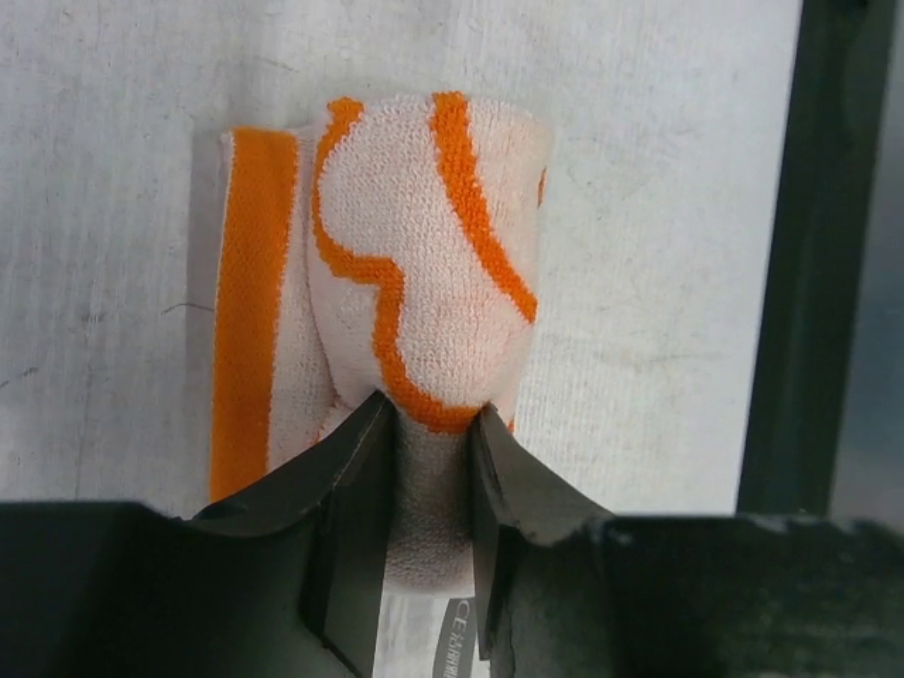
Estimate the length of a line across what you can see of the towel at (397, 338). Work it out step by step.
Real size ~ 7.7 cm
Edges: (215, 323), (529, 349)
Size in pixels = sqrt((529 - 215)**2 + (349 - 323)**2) = 315 px
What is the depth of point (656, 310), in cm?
25.4
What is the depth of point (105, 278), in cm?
12.8
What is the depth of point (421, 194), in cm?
11.6
